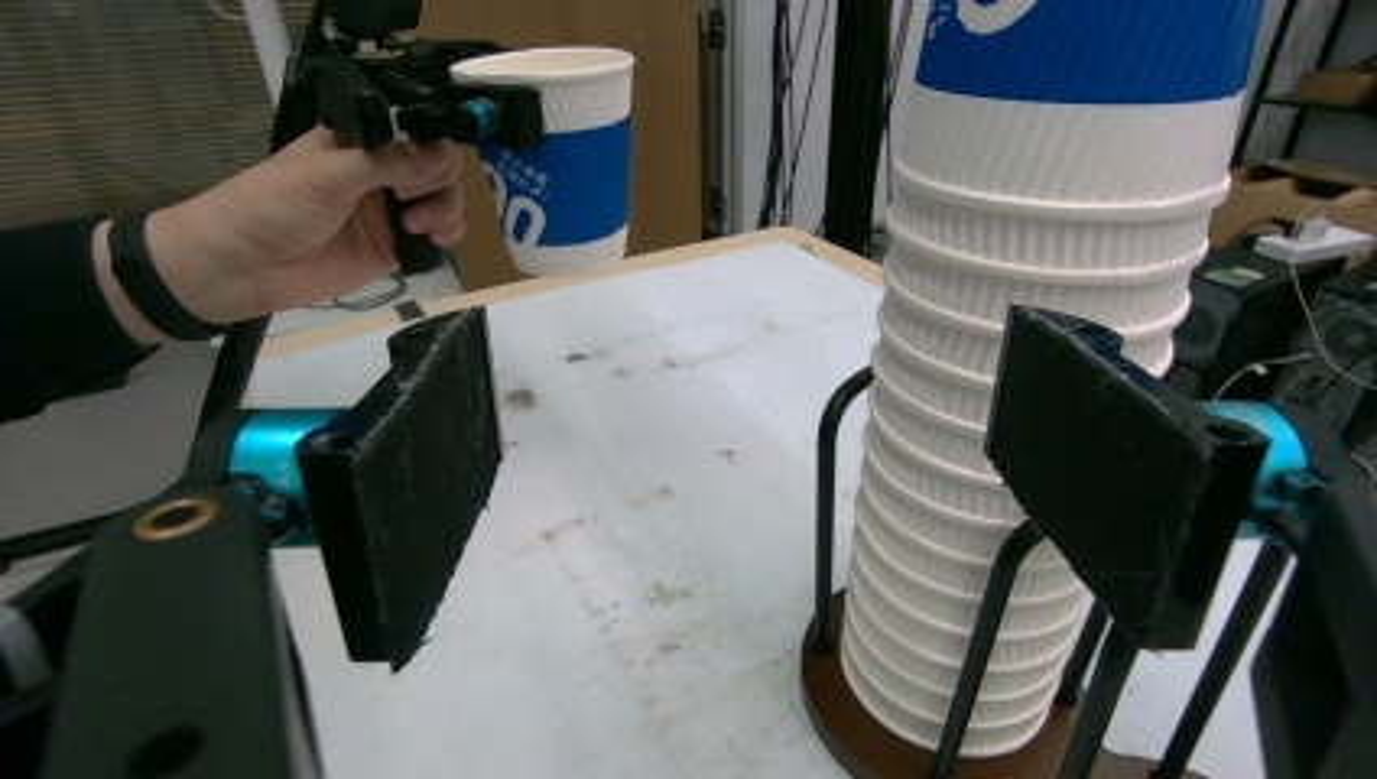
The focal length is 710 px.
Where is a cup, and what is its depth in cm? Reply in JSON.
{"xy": [556, 183], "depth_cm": 30.6}
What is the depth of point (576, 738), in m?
0.268
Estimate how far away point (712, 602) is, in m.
0.325
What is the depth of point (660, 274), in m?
0.685
